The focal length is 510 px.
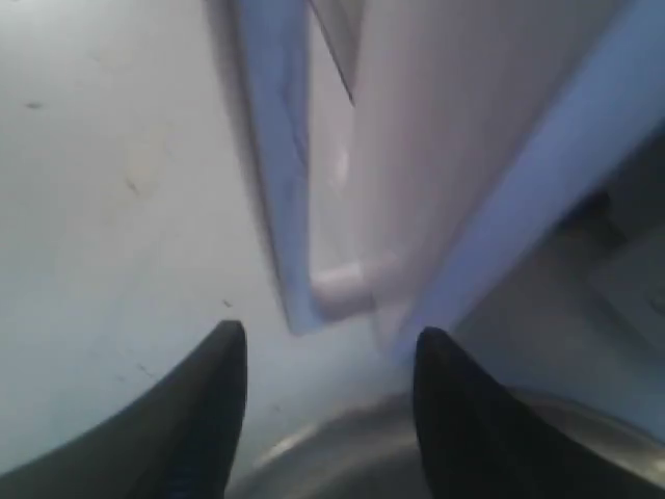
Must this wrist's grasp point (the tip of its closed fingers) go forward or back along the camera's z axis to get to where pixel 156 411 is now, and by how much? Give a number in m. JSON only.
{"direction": "back", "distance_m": 0.041}

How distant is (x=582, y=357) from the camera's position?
0.729 ft

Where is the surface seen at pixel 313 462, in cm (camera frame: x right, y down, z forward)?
(-0.7, 9.5, 21.0)

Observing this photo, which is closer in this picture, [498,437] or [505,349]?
[498,437]

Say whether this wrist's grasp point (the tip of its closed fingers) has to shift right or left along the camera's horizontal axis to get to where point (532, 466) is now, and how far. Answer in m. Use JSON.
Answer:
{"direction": "right", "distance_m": 0.027}

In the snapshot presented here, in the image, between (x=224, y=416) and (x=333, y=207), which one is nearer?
(x=224, y=416)

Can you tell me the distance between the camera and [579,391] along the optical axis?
21.6 centimetres

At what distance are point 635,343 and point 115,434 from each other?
222mm

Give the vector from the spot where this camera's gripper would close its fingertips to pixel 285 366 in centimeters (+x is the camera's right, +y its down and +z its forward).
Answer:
(-2.0, 3.0, 10.9)

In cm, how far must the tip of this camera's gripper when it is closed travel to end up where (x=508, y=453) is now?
5.5

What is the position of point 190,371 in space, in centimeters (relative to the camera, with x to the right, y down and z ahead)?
(-2.5, 2.5, 9.0)

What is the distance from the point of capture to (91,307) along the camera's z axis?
0.800 feet

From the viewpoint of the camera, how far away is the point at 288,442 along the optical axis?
0.214 metres

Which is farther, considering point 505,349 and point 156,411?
point 505,349

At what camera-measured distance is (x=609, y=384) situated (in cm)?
21.6

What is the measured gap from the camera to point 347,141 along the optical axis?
274 millimetres

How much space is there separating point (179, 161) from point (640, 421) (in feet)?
0.795

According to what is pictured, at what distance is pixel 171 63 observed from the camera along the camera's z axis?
0.300m

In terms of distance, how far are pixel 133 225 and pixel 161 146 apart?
4.6cm

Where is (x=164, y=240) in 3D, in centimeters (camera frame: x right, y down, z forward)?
(-8.3, 0.6, 25.6)

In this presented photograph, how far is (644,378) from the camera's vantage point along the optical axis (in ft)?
0.709

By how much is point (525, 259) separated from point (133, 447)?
21.3cm

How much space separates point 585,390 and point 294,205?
0.508 ft

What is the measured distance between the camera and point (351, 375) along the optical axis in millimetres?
225

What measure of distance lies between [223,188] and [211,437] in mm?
200
